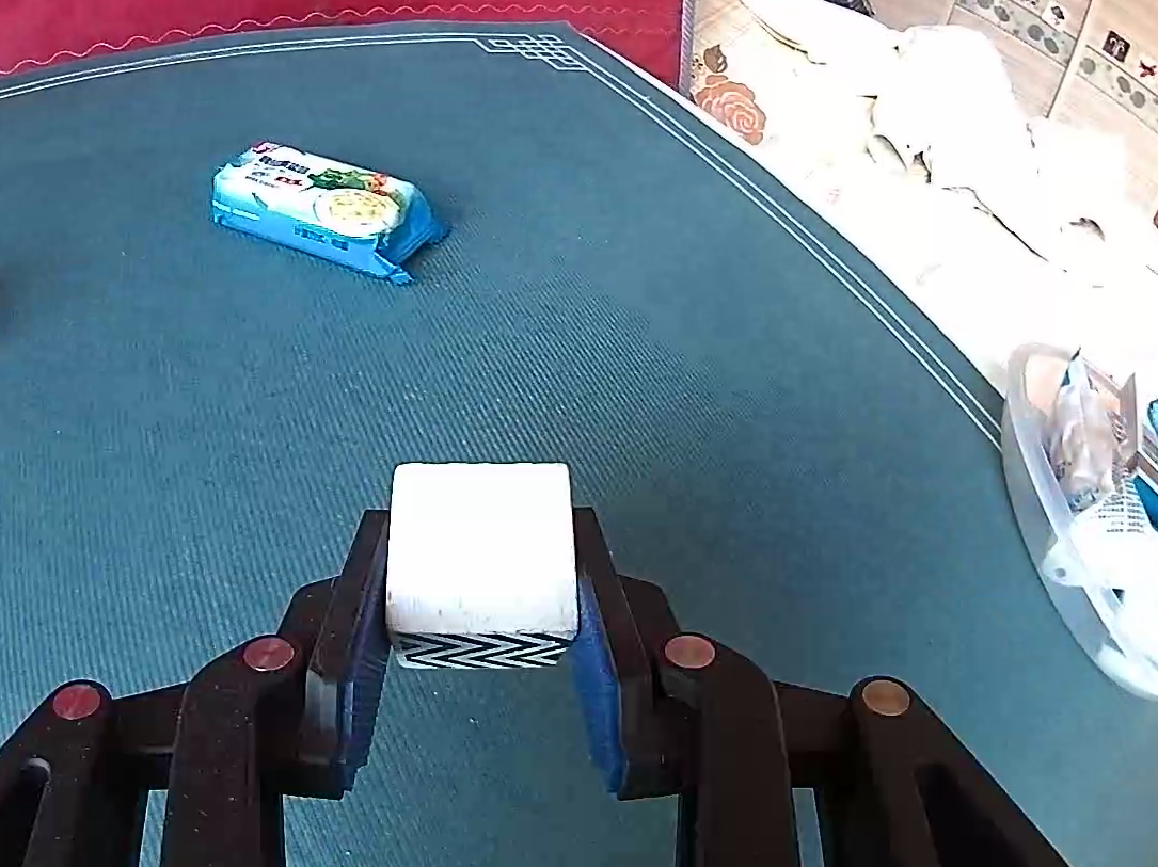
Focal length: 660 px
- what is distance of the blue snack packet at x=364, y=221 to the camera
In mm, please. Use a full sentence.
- The depth of the blue snack packet at x=364, y=221 is 241 millimetres.
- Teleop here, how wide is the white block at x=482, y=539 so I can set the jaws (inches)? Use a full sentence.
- From the image, the width of the white block at x=482, y=539 is estimated at 1.2 inches.
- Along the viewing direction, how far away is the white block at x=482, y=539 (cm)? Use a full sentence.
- The white block at x=482, y=539 lies at roughly 10.6 centimetres from the camera.
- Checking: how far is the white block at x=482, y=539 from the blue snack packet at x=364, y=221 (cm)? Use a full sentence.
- The segment joining the white block at x=482, y=539 and the blue snack packet at x=364, y=221 has a length of 16.4 centimetres.
